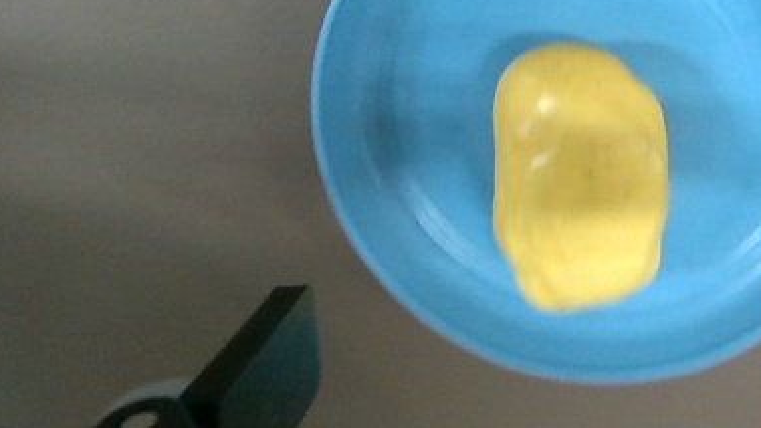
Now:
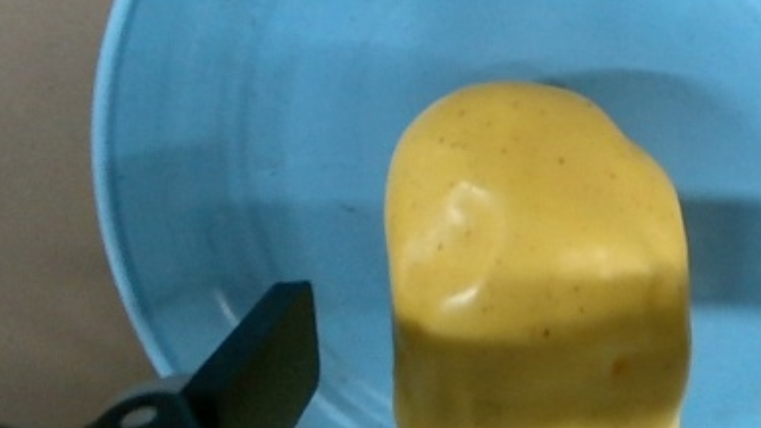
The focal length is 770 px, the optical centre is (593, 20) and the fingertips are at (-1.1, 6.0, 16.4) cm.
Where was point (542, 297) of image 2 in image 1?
[587, 156]
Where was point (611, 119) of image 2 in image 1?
[621, 68]
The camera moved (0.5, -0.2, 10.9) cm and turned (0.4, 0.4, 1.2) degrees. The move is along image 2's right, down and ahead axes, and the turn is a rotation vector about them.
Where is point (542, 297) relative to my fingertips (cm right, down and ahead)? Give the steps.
Match in image 1: (587, 156)
Lens distortion: small
With the camera's turn undone = (587, 156) rotated by (-0.4, -0.4, -1.2) degrees = (585, 162)
Disparity in y = 162 - 297 = -135 px
Pixels from centre = 162 - 20 = 142 px
Depth = (focal length · move down - pixels from centre · move ahead) / disparity = (770 · (-0.2) - 142 · 10.9) / (-135) = (-154 - 1547.8) / (-135) = -1701.8 / (-135) = 12.6 cm
Right of the camera = (x - centre x) · depth / focal length = (542 - 593) · 12.6 / 770 = -0.8 cm
Down from the camera = (y - centre y) · depth / focal length = (297 - 20) · 12.6 / 770 = 4.5 cm
Offset = (right, down, depth) - fingertips = (-0.8, 4.5, 12.6) - (-1.1, 6.0, 16.4) = (0.3, -1.5, -3.8) cm
Would closing now pinch that exact spot? no
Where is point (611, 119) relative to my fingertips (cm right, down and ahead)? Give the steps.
Match in image 1: (621, 68)
Lens distortion: small
With the camera's turn undone = (621, 68) rotated by (-0.4, -0.4, -1.2) degrees = (617, 73)
Disparity in y = 73 - 119 = -46 px
Pixels from centre = 73 - 20 = 53 px
Depth = (focal length · move down - pixels from centre · move ahead) / disparity = (770 · (-0.2) - 53 · 10.9) / (-46) = (-154 - 577.7) / (-46) = -731.7 / (-46) = 15.9 cm
Right of the camera = (x - centre x) · depth / focal length = (611 - 593) · 15.9 / 770 = 0.4 cm
Down from the camera = (y - centre y) · depth / focal length = (119 - 20) · 15.9 / 770 = 2.0 cm
Offset = (right, down, depth) - fingertips = (0.4, 2.0, 15.9) - (-1.1, 6.0, 16.4) = (1.5, -4.0, -0.5) cm
Would closing now pinch that exact spot? no
